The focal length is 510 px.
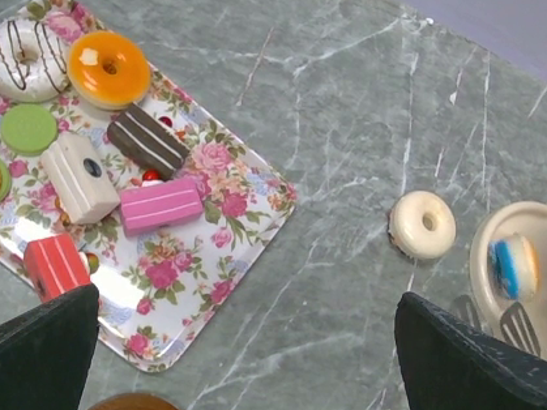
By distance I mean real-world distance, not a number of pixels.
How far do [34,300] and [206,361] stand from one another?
0.484 feet

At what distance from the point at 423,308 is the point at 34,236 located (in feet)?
1.202

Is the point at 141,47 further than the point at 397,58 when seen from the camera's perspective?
No

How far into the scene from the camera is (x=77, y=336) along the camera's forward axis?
5.15 inches

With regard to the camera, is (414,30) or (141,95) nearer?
(141,95)

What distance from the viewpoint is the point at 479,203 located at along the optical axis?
56.7 cm

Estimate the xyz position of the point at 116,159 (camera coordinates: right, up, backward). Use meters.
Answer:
(-0.137, 0.039, -0.448)

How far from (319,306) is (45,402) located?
377 millimetres

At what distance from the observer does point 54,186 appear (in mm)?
407

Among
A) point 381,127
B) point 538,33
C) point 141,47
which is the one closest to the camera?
point 141,47

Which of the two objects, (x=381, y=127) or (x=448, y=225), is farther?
(x=381, y=127)

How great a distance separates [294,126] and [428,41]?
216 mm

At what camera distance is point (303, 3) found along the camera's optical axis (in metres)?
0.568

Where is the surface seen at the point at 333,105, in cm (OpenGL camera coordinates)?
(6.2, 10.3, -54.2)

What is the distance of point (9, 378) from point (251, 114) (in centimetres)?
43.1

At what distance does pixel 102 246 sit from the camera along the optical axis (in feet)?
1.388

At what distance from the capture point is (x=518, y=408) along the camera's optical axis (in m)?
0.073

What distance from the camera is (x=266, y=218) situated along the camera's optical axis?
47.7cm

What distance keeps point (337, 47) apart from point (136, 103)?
0.777ft

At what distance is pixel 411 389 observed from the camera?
0.128 meters

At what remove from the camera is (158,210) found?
420 mm

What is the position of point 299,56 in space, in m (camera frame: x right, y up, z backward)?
(0.027, 0.154, -0.547)

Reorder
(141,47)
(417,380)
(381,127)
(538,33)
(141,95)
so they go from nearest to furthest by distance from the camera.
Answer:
1. (417,380)
2. (141,95)
3. (141,47)
4. (381,127)
5. (538,33)
